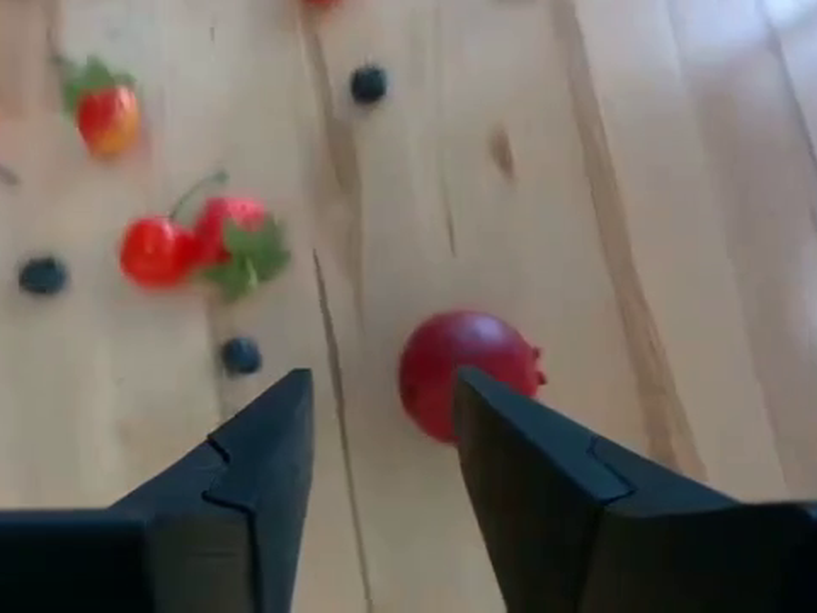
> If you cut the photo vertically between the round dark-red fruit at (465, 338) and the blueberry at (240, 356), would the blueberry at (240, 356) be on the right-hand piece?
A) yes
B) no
B) no
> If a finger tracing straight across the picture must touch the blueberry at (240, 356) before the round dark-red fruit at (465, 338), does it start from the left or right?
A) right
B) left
B) left
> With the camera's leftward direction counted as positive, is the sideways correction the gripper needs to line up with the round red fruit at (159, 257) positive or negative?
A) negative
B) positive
B) positive
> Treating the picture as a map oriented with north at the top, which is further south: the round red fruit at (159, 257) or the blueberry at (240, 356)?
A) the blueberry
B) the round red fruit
A) the blueberry
